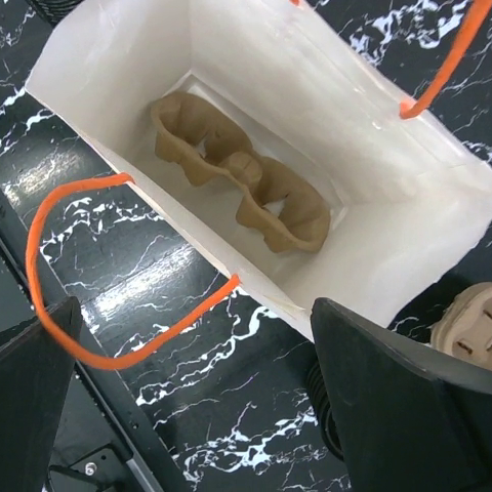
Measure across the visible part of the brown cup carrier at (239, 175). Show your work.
Real span ≈ 21.2 cm
Endpoints: (154, 105), (322, 243)
Apparent span = √((322 - 154)² + (243 - 105)²) = 217 px
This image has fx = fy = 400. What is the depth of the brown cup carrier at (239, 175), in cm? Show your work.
Depth = focal length × real span / apparent span = 400 × 21.2 / 217 = 39.1 cm
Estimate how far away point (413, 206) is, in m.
0.27
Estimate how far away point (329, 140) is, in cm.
31.5
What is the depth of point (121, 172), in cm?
18.7
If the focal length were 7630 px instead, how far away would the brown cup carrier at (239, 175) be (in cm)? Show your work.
Depth = focal length × real span / apparent span = 7630 × 21.2 / 217 = 745.4 cm
